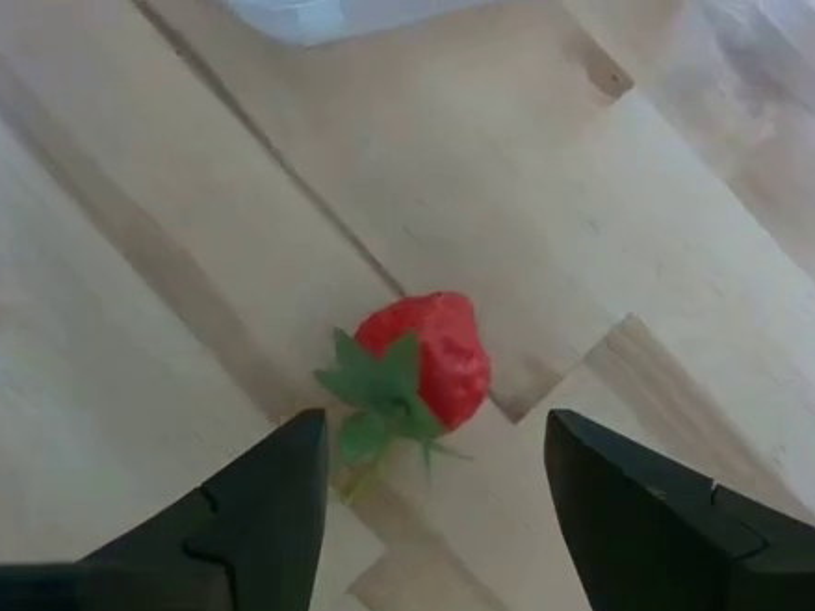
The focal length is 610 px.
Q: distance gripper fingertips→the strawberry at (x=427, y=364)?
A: My estimate: 1.9 cm.
